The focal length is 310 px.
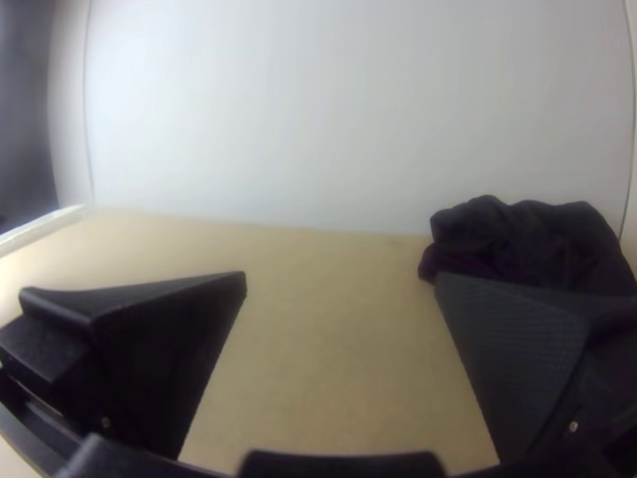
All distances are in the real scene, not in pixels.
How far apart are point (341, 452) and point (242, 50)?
31.26 inches

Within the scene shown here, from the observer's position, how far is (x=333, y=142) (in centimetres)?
64.7

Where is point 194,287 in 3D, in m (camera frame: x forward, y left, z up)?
(0.079, 0.035, -0.014)

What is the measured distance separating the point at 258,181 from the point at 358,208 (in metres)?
0.263

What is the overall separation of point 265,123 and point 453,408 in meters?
0.679

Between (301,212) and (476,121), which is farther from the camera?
(301,212)

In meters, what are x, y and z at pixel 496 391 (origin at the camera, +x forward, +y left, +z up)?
(0.064, -0.046, -0.043)

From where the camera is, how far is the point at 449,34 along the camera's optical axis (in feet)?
1.552

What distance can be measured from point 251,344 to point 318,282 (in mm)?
146

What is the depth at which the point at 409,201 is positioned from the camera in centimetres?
63.9

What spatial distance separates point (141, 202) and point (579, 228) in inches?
46.69

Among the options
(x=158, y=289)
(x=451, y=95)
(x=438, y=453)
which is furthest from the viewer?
(x=451, y=95)

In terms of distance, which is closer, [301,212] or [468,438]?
[468,438]

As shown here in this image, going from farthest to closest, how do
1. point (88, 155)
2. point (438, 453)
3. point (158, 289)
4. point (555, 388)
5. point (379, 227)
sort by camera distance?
point (88, 155), point (379, 227), point (438, 453), point (158, 289), point (555, 388)

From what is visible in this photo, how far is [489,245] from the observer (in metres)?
0.350

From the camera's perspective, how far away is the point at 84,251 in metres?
0.531

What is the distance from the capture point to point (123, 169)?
3.114 ft

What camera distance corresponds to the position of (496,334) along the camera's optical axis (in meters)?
0.067

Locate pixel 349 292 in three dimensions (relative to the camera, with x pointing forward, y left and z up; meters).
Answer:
(0.395, -0.040, -0.071)

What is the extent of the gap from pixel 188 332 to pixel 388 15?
0.670 metres

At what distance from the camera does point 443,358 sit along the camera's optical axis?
10.51 inches

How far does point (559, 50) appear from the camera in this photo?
1.299 feet

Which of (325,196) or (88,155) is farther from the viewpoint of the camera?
(88,155)
